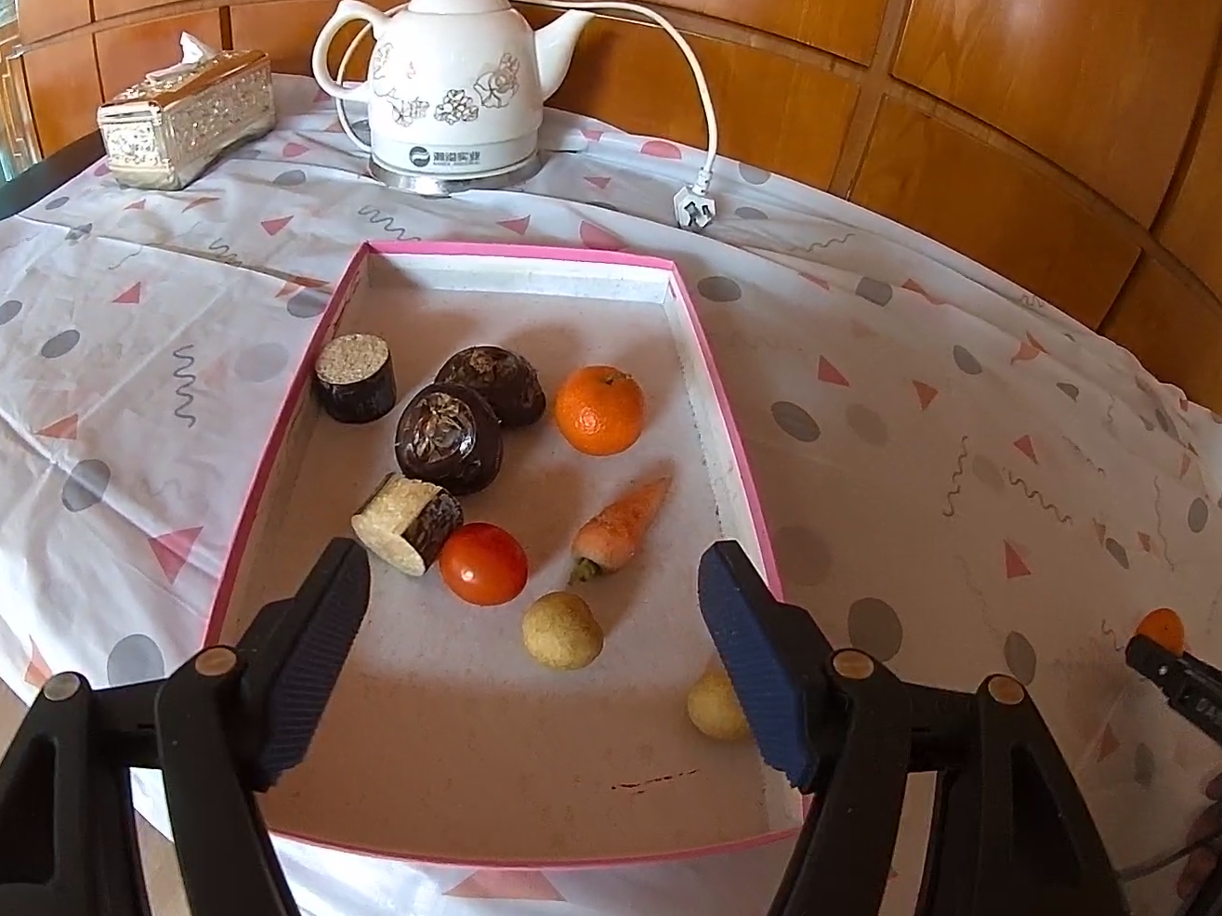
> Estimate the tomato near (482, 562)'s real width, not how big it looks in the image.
31mm.
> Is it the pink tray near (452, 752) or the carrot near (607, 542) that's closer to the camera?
The pink tray.
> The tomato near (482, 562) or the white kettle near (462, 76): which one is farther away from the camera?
The white kettle.
